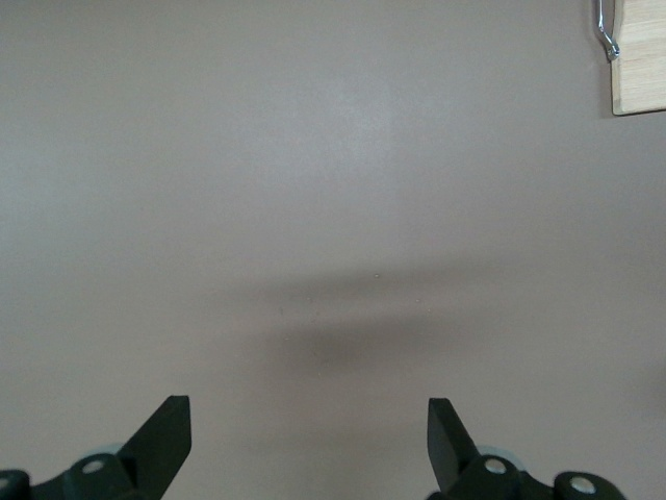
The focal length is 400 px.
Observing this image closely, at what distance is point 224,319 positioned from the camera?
20.35 inches

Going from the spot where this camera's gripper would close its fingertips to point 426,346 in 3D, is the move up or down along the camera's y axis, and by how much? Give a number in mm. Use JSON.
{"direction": "down", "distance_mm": 54}

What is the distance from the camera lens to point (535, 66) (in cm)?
45.4

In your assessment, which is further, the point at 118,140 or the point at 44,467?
the point at 44,467

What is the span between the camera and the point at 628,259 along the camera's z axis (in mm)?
481

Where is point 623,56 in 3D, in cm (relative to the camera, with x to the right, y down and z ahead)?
(31.9, -21.9, 44.4)

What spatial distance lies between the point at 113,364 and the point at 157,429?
484mm

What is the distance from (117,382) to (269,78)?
0.440 metres

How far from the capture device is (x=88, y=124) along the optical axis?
488 mm

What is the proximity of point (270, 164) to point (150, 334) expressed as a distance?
0.893 feet

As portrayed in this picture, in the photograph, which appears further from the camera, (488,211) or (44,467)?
(44,467)

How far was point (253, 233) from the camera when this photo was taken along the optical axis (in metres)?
0.499

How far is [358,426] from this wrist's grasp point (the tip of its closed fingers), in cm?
40.3

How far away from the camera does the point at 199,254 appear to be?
506mm

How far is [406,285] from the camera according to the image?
499 millimetres

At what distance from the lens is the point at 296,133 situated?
0.478m

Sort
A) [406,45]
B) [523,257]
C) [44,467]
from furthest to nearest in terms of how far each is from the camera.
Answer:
1. [44,467]
2. [523,257]
3. [406,45]

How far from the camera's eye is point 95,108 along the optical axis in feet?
1.591

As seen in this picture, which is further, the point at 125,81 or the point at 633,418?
the point at 633,418

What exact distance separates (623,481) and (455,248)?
382 millimetres

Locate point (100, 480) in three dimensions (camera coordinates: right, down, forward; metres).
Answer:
(-0.058, 0.056, 0.098)

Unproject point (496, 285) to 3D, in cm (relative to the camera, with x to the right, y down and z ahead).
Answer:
(19.7, 3.9, 49.4)

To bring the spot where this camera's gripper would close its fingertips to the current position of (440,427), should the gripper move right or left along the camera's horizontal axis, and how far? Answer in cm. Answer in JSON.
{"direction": "right", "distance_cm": 4.4}

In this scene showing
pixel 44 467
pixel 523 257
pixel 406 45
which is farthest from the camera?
pixel 44 467

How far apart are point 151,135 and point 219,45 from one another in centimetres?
13.4

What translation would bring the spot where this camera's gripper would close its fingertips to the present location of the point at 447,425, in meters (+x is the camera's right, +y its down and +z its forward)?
(0.046, -0.008, -0.038)

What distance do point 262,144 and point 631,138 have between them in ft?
1.404
